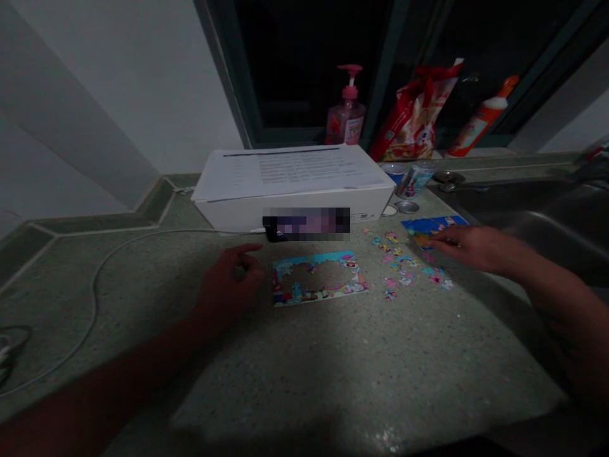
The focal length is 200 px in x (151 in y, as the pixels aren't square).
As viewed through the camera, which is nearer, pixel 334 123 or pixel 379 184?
pixel 379 184

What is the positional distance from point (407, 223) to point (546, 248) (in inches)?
24.87

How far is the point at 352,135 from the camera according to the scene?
19.12 inches

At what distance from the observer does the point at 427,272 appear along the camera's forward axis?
0.33 metres

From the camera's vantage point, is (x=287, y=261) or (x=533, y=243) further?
(x=533, y=243)

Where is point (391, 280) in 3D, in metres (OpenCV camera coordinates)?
(0.149, 0.117, 0.324)

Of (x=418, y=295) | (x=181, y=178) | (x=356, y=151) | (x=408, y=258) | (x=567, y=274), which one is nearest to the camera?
(x=567, y=274)

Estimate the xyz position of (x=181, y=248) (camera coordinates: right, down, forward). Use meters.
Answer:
(-0.235, 0.050, 0.404)

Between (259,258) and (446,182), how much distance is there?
53.7 centimetres

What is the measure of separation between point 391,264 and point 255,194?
0.29 metres

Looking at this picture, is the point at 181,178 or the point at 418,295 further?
the point at 181,178

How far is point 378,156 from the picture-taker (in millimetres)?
567

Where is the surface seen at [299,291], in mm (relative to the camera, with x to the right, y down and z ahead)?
(-7, 136, 322)

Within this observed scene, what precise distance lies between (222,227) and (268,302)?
0.638 feet

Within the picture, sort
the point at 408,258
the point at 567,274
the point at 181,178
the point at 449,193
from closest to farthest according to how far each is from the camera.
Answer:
1. the point at 567,274
2. the point at 408,258
3. the point at 449,193
4. the point at 181,178

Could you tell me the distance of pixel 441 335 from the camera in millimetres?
258

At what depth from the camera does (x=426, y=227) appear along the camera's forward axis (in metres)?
0.41

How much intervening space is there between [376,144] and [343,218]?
38.0 centimetres

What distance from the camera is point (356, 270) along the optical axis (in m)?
0.34

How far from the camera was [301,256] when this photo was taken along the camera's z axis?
0.37m

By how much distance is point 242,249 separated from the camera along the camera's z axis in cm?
30.5

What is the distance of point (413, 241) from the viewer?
15.19 inches

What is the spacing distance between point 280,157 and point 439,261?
0.42m
